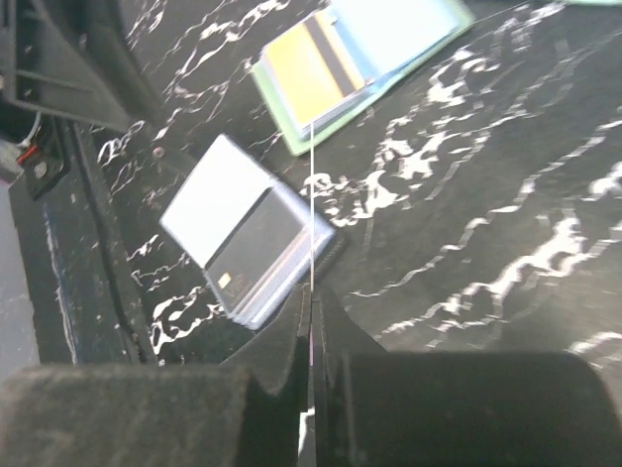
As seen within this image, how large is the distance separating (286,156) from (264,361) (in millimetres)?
285

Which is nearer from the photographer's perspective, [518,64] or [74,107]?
[518,64]

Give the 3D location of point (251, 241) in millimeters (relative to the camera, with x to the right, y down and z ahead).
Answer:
(-45, 6, 323)

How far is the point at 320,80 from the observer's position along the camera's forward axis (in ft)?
1.075

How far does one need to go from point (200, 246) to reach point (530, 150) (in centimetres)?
25.2

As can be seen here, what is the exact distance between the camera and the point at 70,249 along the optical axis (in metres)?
0.471

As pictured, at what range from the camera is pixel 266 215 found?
321mm

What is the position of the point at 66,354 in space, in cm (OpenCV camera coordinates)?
(-24.7, 12.3, 43.5)

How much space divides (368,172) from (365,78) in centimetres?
6.9

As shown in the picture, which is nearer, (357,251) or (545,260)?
(545,260)

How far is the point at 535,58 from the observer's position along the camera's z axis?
0.269m

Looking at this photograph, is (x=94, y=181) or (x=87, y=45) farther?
(x=94, y=181)

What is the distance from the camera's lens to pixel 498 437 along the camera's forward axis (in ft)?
0.096

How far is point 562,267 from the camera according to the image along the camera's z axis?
0.240 m

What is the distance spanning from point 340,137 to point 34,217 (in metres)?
0.403

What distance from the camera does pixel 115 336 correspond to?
412mm

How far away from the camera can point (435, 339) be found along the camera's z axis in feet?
0.872

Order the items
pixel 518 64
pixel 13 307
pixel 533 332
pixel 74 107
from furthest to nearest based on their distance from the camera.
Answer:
pixel 13 307, pixel 74 107, pixel 518 64, pixel 533 332

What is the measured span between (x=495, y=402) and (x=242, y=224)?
311 millimetres

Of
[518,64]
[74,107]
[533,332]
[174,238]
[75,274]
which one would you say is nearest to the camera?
[533,332]

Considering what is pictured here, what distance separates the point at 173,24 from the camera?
0.459 meters

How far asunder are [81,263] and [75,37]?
0.795ft

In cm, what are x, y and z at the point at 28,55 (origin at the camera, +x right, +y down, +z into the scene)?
(-19.6, -12.4, 30.0)
